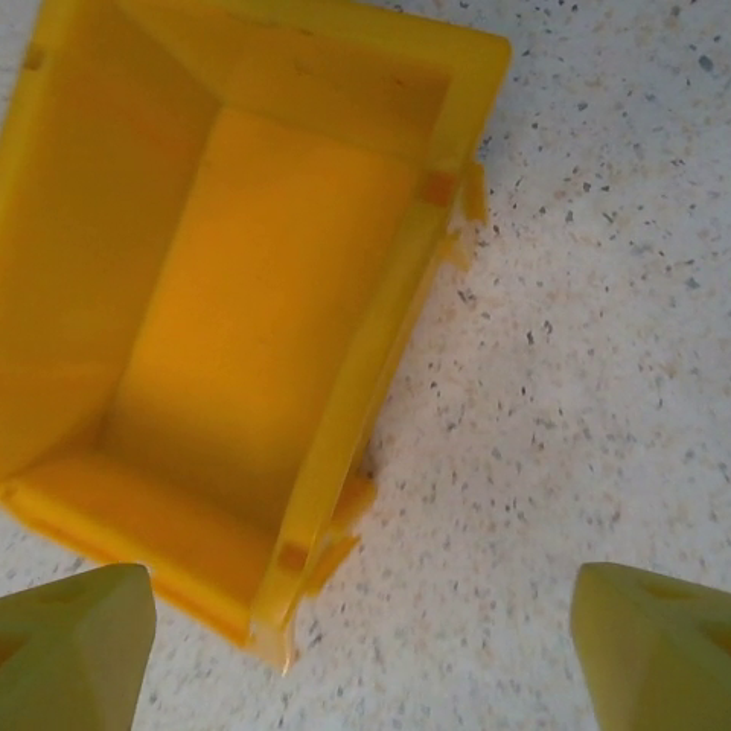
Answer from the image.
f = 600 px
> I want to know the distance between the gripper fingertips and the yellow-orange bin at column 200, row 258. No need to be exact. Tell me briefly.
It measures 165 millimeters.
